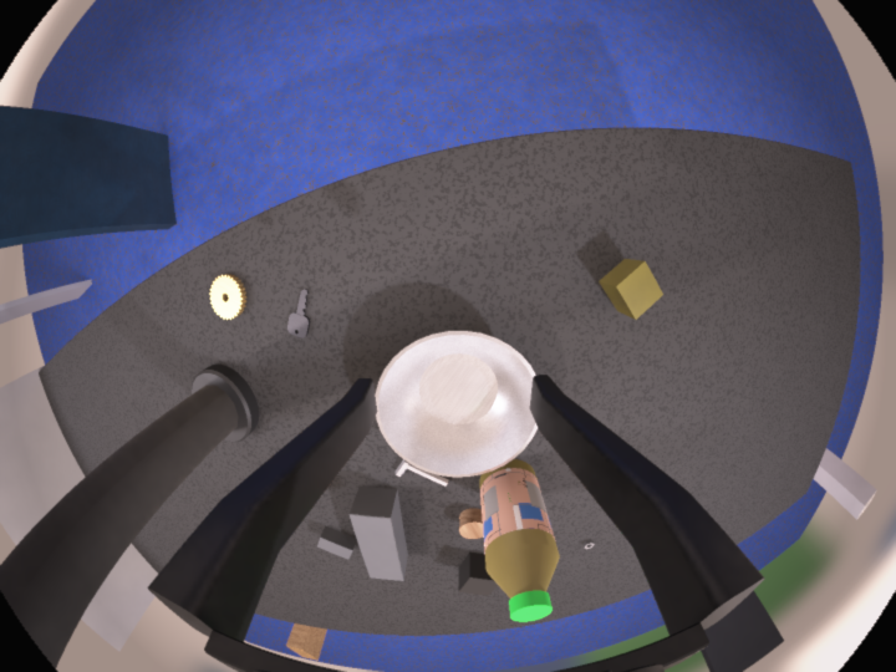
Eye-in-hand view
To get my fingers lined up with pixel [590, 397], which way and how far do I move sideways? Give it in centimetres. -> right 13.4 centimeters
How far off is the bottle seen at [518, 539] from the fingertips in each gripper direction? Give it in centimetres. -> right 5.1 centimeters, then down 14.6 centimeters, then forward 2.7 centimeters
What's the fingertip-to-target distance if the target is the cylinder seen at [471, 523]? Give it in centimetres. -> 24.8 centimeters
